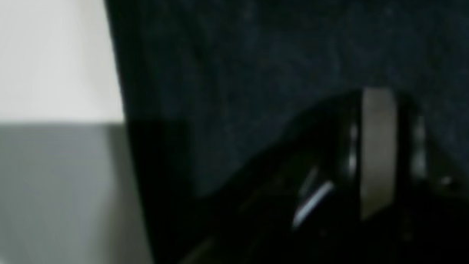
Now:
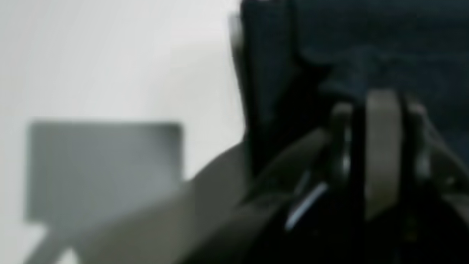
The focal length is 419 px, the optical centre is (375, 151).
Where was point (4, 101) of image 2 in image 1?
out of view
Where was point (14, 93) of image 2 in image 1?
out of view
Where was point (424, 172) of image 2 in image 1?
on the gripper
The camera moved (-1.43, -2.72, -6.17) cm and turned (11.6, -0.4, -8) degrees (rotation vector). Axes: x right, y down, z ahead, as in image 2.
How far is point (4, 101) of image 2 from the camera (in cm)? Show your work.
In image 1: out of view, so can't triangulate
Depth by eye ≈ 14.2 cm
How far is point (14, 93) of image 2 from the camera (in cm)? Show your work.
In image 1: out of view, so can't triangulate
Depth by eye ≈ 14.3 cm
